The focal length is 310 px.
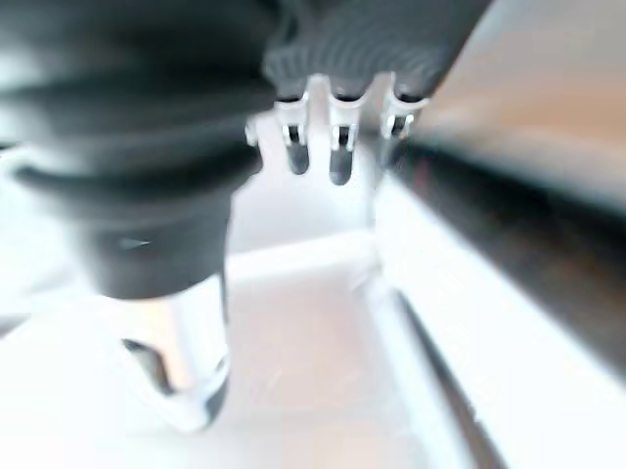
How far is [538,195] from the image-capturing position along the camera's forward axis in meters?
0.106

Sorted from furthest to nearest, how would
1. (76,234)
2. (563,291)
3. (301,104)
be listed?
(301,104), (563,291), (76,234)

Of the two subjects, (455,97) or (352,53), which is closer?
(352,53)

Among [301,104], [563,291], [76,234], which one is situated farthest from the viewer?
[301,104]

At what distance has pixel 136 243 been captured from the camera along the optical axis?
0.225 ft

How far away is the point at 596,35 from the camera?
0.123m

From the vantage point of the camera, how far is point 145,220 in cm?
6.4

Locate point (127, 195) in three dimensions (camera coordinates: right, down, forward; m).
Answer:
(-0.033, -0.010, 0.060)

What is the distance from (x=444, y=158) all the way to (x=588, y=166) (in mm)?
50

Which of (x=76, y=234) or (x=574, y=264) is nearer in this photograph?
(x=76, y=234)

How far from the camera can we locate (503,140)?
0.122 m

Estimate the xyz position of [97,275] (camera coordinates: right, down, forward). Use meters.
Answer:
(-0.047, 0.006, 0.072)

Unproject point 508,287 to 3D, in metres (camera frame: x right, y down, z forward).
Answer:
(0.073, 0.014, 0.108)

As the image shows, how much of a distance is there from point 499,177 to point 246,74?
105 mm

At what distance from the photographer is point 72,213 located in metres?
0.060

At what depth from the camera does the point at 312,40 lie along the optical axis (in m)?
0.069

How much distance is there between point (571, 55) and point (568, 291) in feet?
0.345

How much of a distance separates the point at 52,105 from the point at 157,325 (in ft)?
0.186

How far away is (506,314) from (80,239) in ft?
0.439

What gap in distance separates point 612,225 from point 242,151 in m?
0.106

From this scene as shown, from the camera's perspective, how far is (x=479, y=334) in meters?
0.140

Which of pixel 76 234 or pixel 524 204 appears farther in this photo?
pixel 524 204

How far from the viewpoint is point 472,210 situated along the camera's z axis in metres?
0.124
